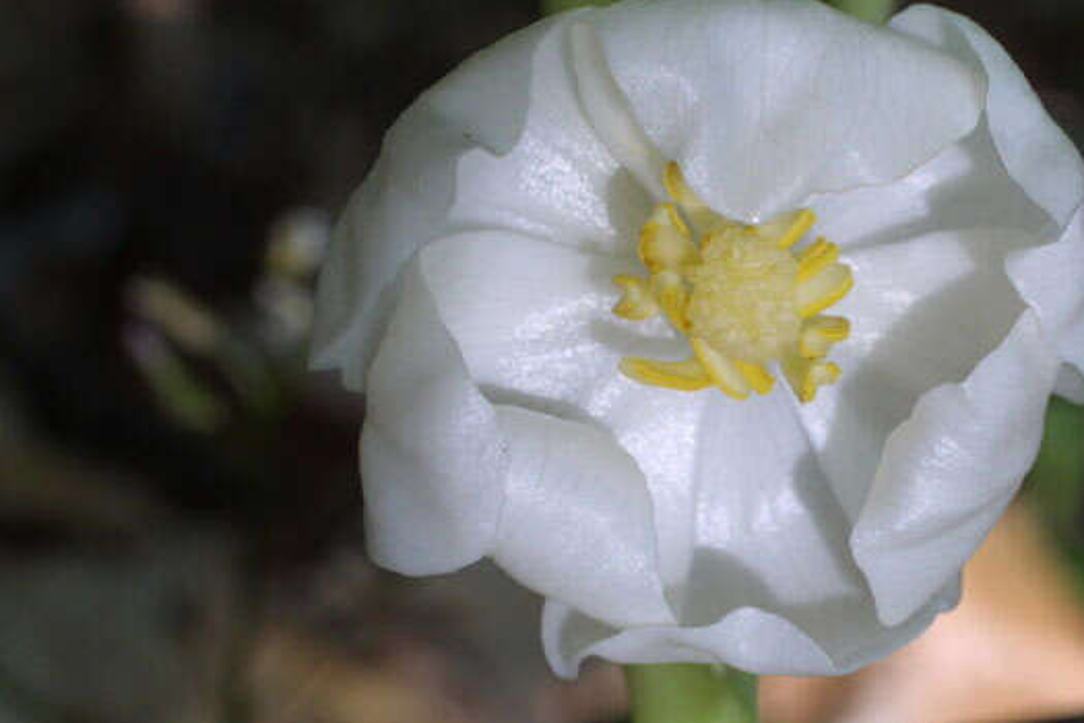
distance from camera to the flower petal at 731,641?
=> About 175 mm
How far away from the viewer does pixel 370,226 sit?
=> About 171 mm
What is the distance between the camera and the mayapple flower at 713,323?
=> About 182 mm
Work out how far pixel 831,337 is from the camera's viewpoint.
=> About 187 mm
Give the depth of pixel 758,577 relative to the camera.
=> About 186 mm
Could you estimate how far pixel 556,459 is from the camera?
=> About 180 mm
